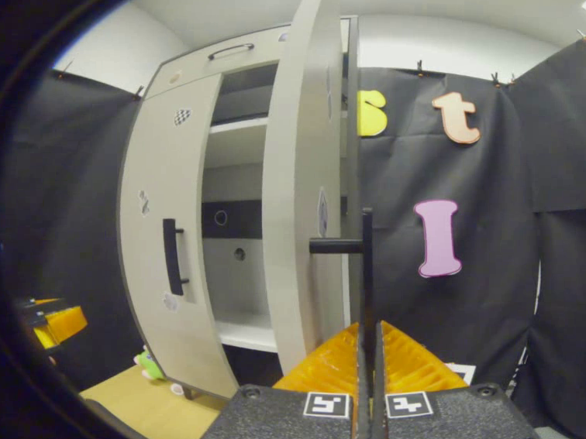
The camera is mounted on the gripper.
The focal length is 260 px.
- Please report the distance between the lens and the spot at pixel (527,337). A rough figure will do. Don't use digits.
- sixty centimetres
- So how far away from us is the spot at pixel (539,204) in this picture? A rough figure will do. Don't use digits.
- sixty centimetres
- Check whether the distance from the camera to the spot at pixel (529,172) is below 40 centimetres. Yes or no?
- no
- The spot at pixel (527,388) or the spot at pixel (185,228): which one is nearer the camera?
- the spot at pixel (185,228)
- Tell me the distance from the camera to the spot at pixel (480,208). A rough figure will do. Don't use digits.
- seventy-three centimetres
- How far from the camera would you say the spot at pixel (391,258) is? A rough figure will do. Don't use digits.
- eighty-three centimetres
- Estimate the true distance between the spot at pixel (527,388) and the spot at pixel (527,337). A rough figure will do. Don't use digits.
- thirty-eight centimetres
